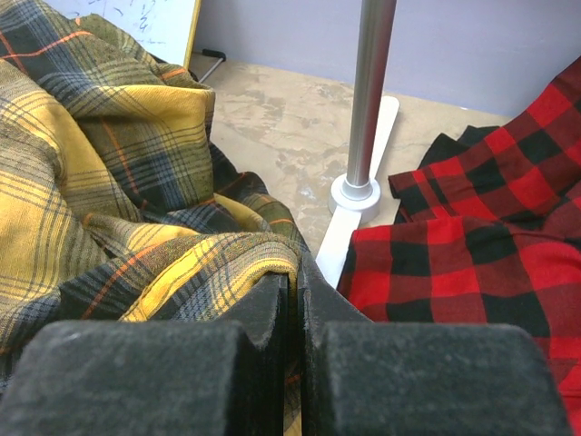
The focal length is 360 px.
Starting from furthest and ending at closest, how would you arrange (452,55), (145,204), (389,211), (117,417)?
(452,55) → (389,211) → (145,204) → (117,417)

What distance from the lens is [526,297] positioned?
0.276 metres

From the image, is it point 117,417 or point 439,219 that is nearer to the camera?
point 117,417

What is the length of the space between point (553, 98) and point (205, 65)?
1.675ft

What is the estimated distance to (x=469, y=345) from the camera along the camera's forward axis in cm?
3.3

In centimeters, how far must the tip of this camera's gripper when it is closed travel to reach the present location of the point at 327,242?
22.3

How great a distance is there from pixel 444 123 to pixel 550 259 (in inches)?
11.21

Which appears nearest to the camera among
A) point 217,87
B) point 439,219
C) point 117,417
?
point 117,417

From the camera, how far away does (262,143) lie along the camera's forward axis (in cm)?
48.8

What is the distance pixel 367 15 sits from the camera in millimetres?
244

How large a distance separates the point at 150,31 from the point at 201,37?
0.367 ft

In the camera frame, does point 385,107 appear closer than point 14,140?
No

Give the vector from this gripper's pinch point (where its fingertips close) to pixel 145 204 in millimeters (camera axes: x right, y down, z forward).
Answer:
(-84, -26, 52)

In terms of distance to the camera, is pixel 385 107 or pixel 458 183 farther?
pixel 385 107

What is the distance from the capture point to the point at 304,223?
0.407 metres

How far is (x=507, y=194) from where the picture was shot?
0.412 m

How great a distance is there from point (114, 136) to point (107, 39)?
0.218ft

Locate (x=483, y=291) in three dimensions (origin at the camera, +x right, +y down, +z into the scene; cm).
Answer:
(15.6, 5.7, 29.5)

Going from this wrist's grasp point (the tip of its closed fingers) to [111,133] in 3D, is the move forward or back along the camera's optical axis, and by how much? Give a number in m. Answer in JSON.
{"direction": "forward", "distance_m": 0.043}

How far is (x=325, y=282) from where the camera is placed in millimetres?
109

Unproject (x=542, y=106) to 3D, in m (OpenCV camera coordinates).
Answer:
(0.301, -0.142, 0.430)

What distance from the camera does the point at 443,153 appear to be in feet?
1.439

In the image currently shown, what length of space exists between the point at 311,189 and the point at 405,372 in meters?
0.411

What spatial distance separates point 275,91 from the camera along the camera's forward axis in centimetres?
55.8

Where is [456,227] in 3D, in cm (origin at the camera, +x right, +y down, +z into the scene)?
(16.2, 0.5, 36.0)

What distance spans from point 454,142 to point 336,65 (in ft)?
0.765

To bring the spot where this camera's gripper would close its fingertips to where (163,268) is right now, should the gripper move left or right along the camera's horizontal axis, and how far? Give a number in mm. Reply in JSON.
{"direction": "left", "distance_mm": 51}
